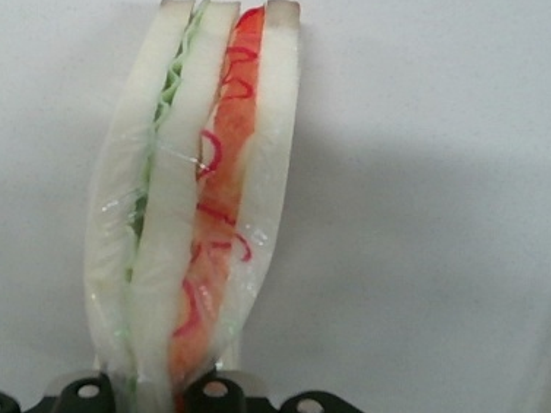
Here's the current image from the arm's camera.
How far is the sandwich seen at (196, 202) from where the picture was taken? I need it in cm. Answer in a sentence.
The distance between the lens and the sandwich seen at (196, 202) is 14.6 cm.

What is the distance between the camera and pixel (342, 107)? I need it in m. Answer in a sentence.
The distance from the camera to pixel (342, 107) is 0.216 m.

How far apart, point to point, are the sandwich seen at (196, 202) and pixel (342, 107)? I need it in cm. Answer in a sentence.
The actual distance between the sandwich seen at (196, 202) and pixel (342, 107) is close to 9.1 cm.

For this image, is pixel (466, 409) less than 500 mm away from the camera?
Yes.

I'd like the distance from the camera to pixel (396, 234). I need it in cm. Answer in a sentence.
The estimated depth of pixel (396, 234) from the camera is 23.4 cm.

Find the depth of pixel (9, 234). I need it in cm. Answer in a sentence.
Along the camera's viewing axis, pixel (9, 234) is 22.1 cm out.

